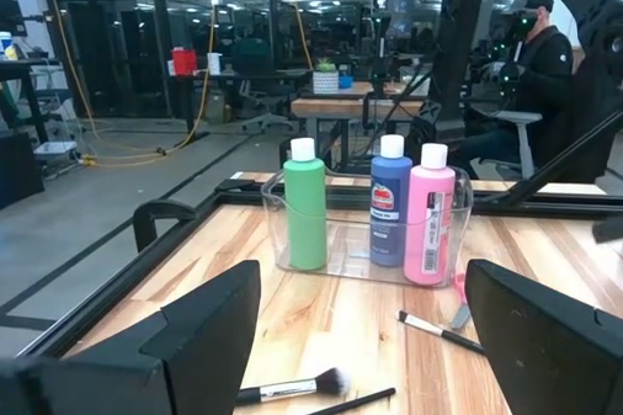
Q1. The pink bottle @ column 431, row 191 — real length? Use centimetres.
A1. 16.8

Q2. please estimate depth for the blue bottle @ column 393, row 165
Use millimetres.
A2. 456

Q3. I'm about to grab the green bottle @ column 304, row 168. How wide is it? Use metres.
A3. 0.046

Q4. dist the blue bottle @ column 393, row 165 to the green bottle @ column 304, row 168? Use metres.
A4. 0.101

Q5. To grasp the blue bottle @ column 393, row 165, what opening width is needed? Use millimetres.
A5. 43

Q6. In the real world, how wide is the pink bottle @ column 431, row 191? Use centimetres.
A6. 4.8

